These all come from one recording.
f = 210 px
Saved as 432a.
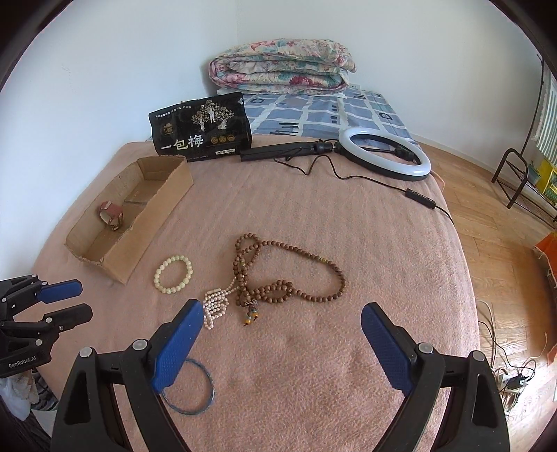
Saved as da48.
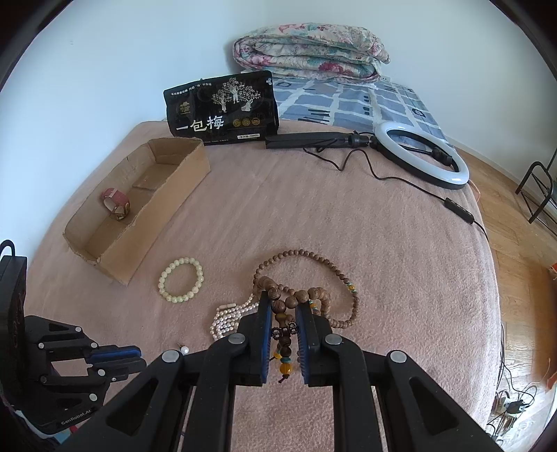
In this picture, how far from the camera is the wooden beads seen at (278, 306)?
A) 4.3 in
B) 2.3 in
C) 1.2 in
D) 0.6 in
A
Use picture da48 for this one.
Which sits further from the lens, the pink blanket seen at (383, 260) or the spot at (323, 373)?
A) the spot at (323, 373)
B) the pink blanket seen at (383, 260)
B
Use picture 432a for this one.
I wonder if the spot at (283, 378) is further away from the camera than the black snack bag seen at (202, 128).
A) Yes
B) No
B
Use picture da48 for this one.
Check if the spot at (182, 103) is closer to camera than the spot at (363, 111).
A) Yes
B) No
A
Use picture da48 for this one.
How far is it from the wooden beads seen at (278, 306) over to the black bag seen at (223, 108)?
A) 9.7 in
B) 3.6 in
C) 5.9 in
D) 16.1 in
D
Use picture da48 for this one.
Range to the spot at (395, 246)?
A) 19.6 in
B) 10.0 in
B
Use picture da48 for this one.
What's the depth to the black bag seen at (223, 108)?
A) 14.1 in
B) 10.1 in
A
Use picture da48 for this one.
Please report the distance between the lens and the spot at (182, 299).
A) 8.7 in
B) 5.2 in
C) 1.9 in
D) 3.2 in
A
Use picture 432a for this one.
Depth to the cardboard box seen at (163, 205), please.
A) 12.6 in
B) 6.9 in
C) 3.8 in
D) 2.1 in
A
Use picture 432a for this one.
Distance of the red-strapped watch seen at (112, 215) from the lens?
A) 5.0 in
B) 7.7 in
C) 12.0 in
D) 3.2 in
C
